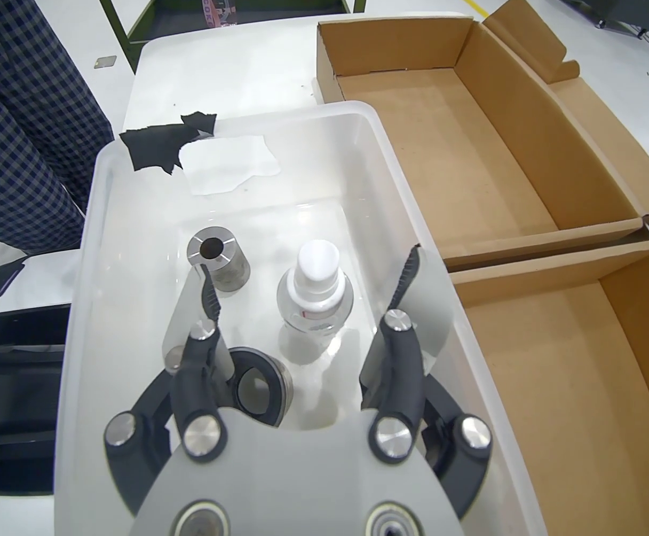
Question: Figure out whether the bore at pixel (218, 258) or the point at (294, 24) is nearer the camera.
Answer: The bore at pixel (218, 258), I think.

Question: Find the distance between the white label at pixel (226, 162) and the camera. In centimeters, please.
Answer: 19.2 centimetres.

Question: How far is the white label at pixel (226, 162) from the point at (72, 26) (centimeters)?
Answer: Best guess: 265.6 centimetres.

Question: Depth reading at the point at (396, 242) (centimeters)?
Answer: Close to 16.7 centimetres.

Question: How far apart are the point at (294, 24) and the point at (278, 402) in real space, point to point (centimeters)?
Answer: Approximately 54.8 centimetres.

